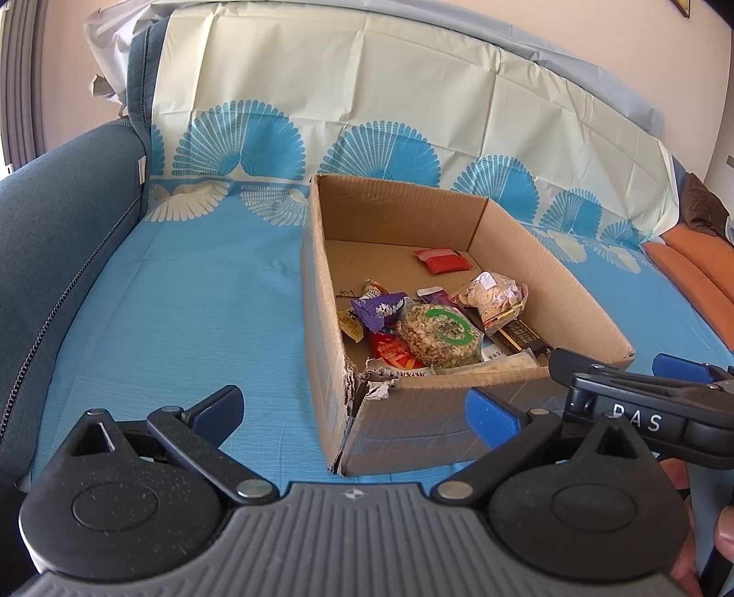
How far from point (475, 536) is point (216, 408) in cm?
9.4

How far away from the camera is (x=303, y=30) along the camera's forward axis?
0.494 metres

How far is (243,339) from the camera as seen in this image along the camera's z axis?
0.360 metres

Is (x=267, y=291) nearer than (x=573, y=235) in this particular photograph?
Yes

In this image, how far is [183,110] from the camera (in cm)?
50.5

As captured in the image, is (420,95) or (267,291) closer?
(267,291)

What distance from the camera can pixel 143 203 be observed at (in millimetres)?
541

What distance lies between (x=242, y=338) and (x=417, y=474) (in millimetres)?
228

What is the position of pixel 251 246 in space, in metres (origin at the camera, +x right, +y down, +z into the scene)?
(-0.160, -0.092, 0.493)

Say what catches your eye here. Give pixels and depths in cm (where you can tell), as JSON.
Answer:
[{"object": "purple bar", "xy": [378, 312], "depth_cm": 31.9}, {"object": "green label", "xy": [464, 330], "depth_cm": 34.2}, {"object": "open cardboard box", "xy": [317, 294]}, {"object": "red packet", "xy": [441, 260], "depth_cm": 48.6}]

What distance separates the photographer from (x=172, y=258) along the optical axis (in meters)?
0.441

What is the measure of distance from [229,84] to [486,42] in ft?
1.899

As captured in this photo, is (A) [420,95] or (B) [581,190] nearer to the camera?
(A) [420,95]

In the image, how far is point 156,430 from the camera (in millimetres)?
78

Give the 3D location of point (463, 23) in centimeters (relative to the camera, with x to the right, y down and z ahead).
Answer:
(23.9, -64.1, 54.1)

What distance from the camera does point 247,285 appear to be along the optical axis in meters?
0.428

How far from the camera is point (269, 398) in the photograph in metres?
0.309

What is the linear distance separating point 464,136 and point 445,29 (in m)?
0.264
